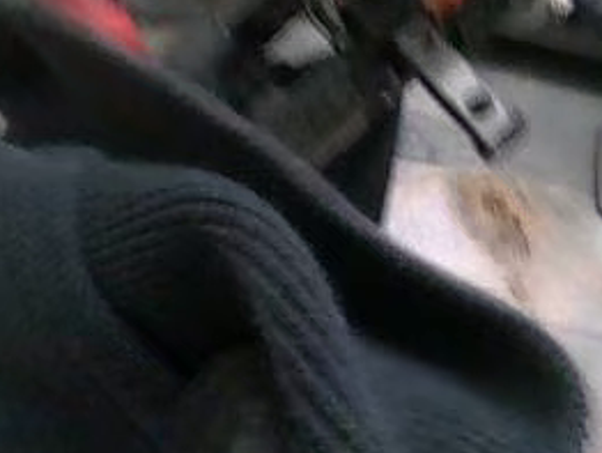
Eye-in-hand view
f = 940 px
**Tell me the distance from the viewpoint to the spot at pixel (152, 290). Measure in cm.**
About 8.7 centimetres.

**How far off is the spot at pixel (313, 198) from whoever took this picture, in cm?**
That's 9.6 centimetres.

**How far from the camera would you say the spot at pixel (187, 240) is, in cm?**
It's roughly 8.2 centimetres from the lens.

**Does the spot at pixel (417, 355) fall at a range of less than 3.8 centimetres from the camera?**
No

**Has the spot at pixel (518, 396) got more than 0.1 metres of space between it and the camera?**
No

